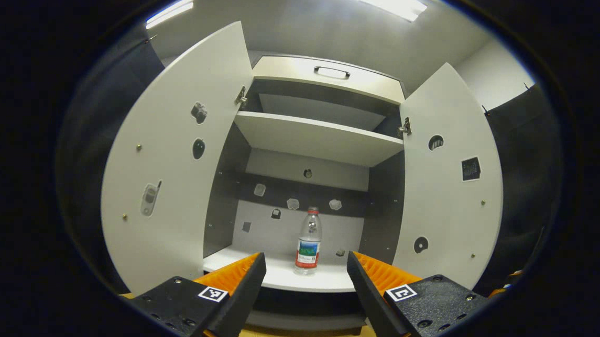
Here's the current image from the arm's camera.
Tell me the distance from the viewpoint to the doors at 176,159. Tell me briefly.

It's roughly 23.0 cm from the lens.

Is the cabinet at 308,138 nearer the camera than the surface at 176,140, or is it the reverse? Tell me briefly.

The surface at 176,140 is in front.

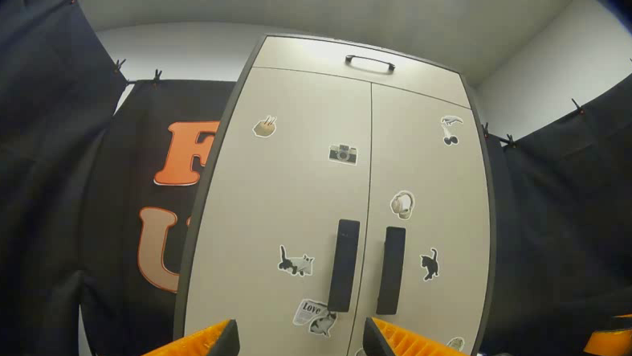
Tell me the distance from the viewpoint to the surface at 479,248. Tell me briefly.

It's roughly 37.9 cm from the lens.

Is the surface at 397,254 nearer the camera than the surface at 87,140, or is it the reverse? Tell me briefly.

The surface at 397,254 is in front.

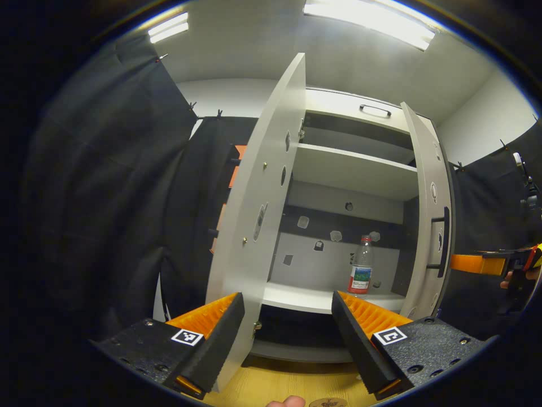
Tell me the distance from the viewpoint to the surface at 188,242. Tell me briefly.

It's roughly 103.7 cm from the lens.

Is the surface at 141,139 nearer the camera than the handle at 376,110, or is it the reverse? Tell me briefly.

The handle at 376,110 is in front.

